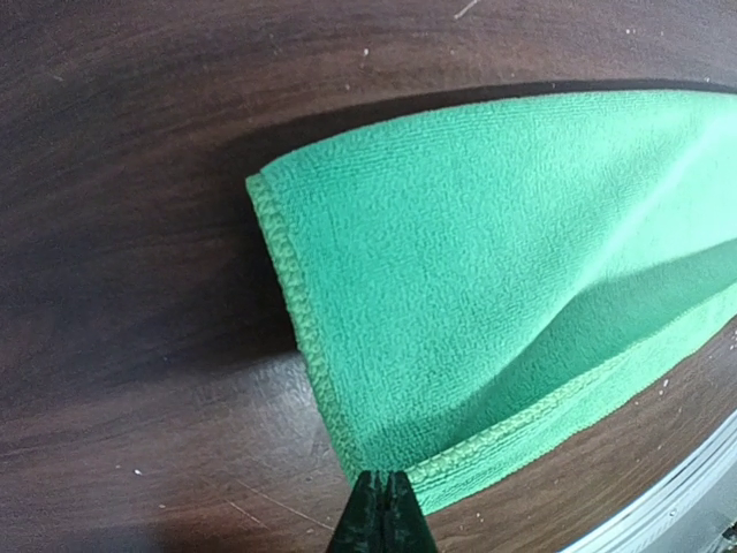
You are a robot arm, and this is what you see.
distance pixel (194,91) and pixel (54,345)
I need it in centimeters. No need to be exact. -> Approximately 10 centimetres
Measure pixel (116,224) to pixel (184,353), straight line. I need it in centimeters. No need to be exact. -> Approximately 5 centimetres
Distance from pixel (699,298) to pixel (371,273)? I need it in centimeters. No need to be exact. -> Approximately 19 centimetres
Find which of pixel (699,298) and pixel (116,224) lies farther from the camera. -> Pixel (699,298)
